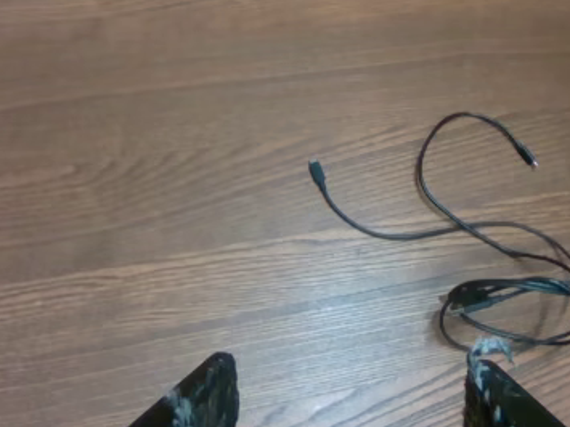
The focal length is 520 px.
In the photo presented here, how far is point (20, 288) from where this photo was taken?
532mm

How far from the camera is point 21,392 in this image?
493 mm

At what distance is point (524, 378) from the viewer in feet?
1.636

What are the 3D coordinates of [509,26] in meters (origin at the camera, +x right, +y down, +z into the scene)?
(0.320, -0.267, 0.698)

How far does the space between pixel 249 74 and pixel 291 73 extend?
5.1 centimetres

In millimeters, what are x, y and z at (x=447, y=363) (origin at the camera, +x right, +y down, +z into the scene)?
(161, 149, 505)

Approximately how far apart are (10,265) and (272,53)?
37.0 centimetres

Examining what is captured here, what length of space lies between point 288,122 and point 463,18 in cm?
30.9

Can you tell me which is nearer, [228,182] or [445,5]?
[228,182]

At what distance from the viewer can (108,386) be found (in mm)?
496

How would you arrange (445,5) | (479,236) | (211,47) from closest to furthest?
(479,236), (211,47), (445,5)

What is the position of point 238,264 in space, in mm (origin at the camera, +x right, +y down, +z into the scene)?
(-45, 51, 545)

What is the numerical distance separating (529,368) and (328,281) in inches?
8.75

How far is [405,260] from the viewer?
0.548m

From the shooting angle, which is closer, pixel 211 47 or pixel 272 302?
pixel 272 302

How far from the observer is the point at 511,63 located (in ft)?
2.195

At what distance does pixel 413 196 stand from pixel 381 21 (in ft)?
0.874

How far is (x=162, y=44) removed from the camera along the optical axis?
0.663 m

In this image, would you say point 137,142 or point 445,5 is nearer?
point 137,142

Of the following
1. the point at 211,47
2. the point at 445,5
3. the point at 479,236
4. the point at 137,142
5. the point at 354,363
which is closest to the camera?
the point at 354,363

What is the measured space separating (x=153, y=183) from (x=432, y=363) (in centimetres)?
34.5

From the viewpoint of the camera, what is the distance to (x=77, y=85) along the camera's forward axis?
0.631 meters

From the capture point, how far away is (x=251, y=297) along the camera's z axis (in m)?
0.530
